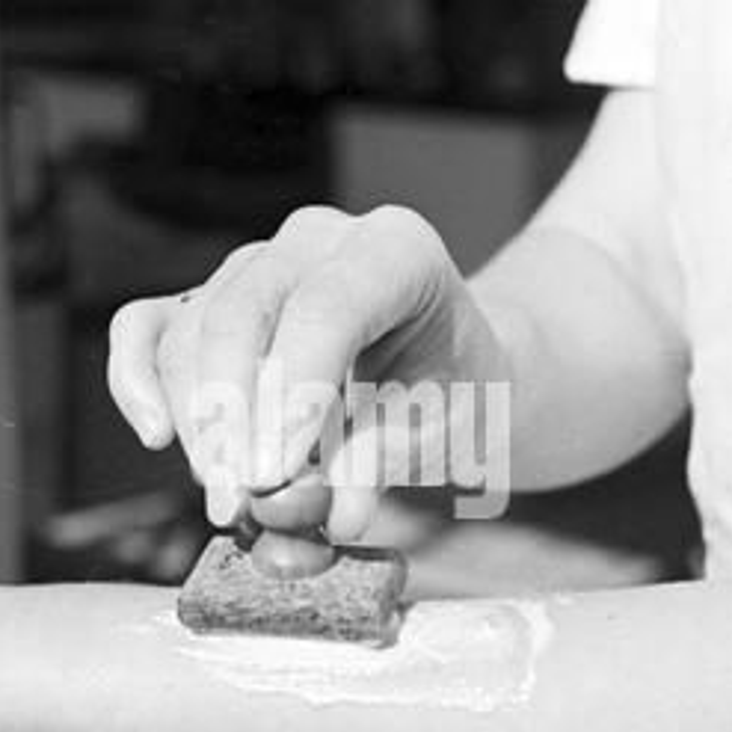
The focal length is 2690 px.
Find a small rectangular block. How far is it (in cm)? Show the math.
Pixel: (294, 603)
Edge pixels: (179, 594), (398, 600)
Apparent span = √((398 - 179)² + (600 - 594)²) = 219 px
Physical span ≈ 5.6 cm
Depth = focal length × physical span / apparent span = 2690 × 5.6 / 219 = 68.8 cm
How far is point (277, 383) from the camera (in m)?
0.666
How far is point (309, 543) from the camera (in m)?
0.685
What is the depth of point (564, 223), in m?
0.912
